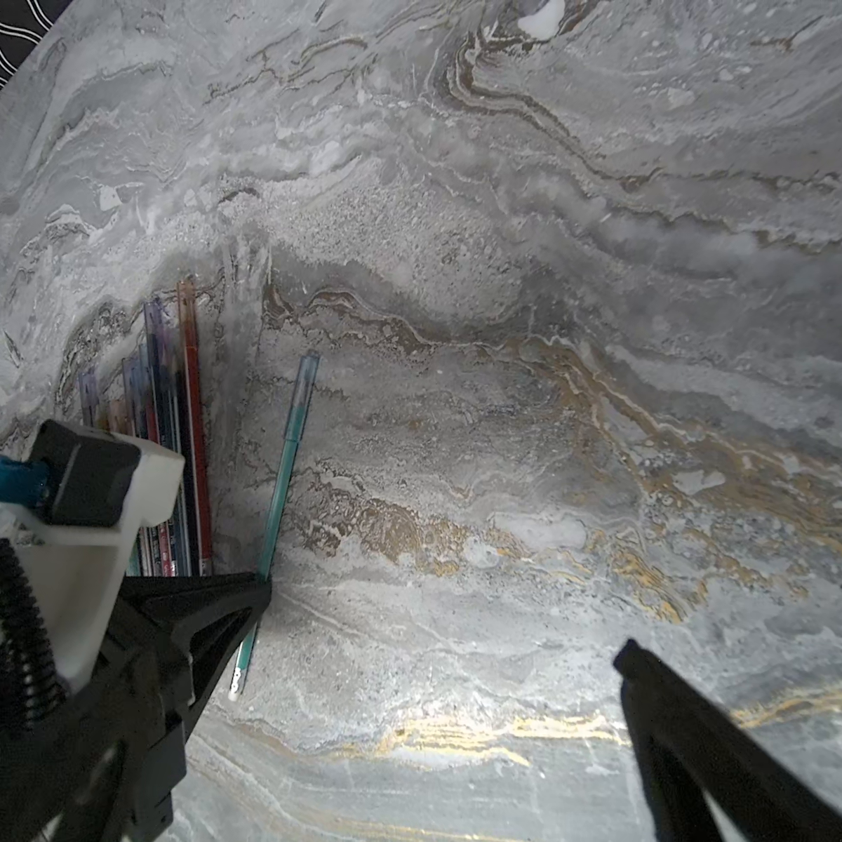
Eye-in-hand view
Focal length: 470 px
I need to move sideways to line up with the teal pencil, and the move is 54mm to the left.
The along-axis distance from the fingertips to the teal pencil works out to 192mm.
